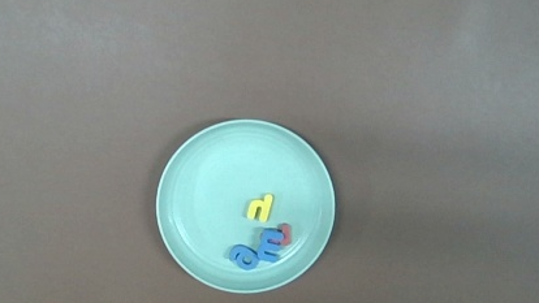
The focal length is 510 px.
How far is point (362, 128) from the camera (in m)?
0.577
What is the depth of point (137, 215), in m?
0.596
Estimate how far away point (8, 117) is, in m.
0.582
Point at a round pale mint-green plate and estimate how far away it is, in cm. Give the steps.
Position in the image: (237, 161)
Endpoints: (156, 206), (335, 206)
Size in pixels = 335 - 156 = 179 px
Real size ~ 20.0 cm
Depth = focal length * real size / size in pixels = 510 * 20.0 / 179 = 57.0 cm
